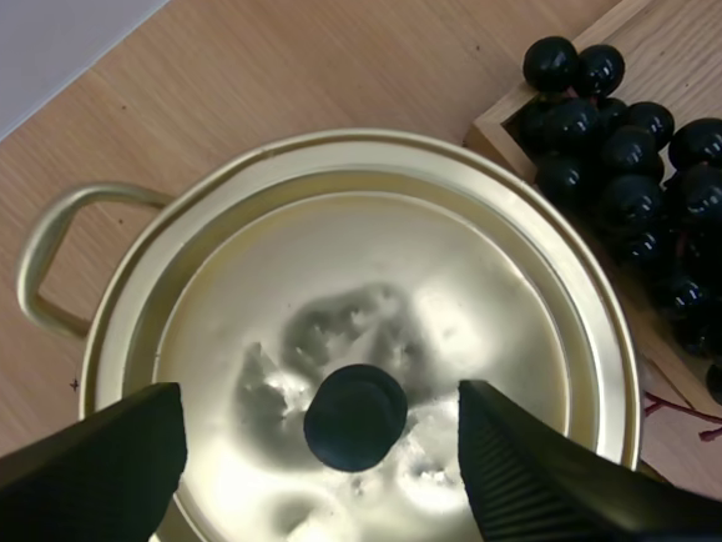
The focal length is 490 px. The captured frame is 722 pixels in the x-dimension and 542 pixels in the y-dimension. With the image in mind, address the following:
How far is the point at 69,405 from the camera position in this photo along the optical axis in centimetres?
22.8

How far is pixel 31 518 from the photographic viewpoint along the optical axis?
2.62 inches

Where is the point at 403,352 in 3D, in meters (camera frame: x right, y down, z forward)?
(0.013, 0.025, 0.146)

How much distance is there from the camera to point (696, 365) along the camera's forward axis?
186 mm

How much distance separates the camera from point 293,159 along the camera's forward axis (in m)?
0.153

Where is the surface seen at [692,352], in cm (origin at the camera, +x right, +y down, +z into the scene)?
(12.5, 3.1, 17.8)

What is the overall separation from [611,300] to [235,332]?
0.117m

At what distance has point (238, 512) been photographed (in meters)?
0.150

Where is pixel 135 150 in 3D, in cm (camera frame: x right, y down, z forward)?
(-10.9, -5.8, 23.5)

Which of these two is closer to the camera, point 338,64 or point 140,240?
point 140,240

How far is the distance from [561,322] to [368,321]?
6.0 centimetres

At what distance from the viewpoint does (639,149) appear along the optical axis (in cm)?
16.5

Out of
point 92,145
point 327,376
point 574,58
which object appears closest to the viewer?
point 327,376

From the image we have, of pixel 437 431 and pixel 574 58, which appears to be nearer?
pixel 437 431

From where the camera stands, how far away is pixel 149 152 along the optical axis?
0.771 feet

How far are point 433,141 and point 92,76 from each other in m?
0.186

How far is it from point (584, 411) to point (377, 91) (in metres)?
0.165

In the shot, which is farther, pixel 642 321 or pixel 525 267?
pixel 642 321

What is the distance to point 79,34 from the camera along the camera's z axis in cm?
23.2

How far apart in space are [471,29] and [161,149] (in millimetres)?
159

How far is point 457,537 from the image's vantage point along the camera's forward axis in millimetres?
145

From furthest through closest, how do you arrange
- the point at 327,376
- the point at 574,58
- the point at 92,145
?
the point at 92,145
the point at 574,58
the point at 327,376

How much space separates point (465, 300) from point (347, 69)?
139 mm
